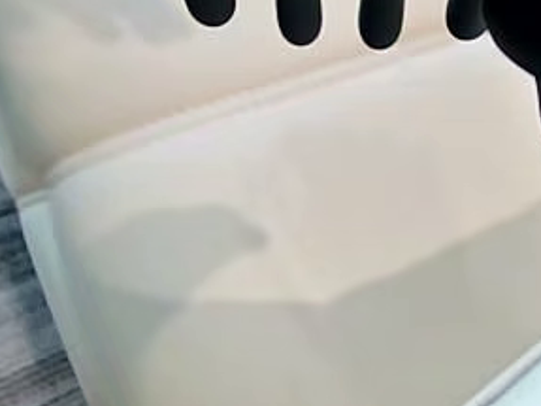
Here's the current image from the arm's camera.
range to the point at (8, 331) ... 582mm.
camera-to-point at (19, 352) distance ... 582mm.
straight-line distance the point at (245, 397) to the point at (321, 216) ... 81mm.
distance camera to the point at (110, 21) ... 246mm.
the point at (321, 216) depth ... 253mm.
